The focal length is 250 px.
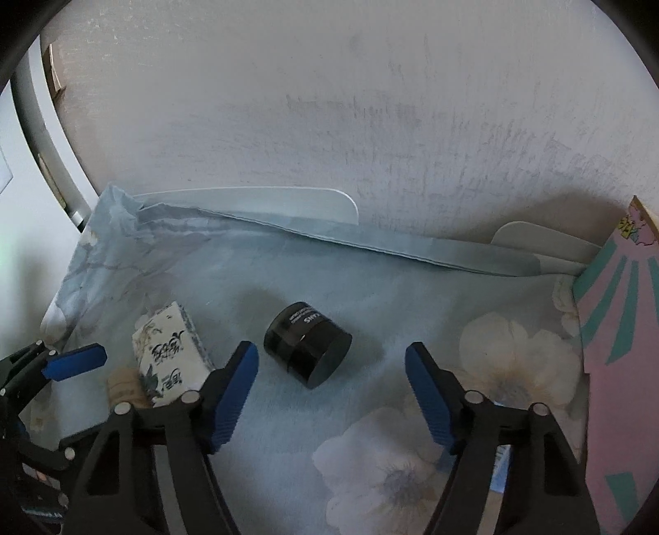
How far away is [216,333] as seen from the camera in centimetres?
14.3

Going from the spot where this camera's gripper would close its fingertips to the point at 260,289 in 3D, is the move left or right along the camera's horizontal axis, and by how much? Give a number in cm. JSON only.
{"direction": "left", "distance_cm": 4.3}

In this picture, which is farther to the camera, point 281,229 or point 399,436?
point 281,229

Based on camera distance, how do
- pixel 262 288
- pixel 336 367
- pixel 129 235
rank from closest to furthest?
pixel 336 367
pixel 262 288
pixel 129 235

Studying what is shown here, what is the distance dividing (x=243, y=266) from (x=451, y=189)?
149mm

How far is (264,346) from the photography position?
122 mm

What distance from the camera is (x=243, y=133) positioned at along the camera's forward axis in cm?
14.4

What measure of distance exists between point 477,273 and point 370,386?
10.6 centimetres

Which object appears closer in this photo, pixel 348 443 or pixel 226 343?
pixel 348 443

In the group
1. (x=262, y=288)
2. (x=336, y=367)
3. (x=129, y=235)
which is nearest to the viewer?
(x=336, y=367)

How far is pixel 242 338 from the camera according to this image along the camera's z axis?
0.461 ft

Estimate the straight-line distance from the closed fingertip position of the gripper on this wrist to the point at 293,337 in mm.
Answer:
26

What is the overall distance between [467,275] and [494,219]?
4.4 centimetres

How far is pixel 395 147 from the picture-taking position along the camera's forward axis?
0.131 metres

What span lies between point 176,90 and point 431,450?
0.273m

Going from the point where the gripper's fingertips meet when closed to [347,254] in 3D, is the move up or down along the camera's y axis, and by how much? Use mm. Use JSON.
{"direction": "up", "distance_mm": 50}

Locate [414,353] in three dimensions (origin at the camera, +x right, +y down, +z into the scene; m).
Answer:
(0.038, 0.033, 0.099)

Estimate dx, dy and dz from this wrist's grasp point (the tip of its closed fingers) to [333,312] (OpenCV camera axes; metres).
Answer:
(0.003, -0.014, 0.018)

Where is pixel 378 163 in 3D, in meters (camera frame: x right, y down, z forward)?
(0.032, -0.068, 0.142)

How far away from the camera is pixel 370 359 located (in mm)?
129

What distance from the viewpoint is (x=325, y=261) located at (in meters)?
0.170

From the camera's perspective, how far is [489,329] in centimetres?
13.0

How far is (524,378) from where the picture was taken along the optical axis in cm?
10.7

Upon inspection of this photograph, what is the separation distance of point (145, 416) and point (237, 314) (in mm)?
93

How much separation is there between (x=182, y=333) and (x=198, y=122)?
145 millimetres

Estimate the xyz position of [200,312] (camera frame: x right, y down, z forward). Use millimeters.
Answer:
(-83, 25, 153)

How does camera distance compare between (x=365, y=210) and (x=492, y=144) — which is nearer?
(x=492, y=144)
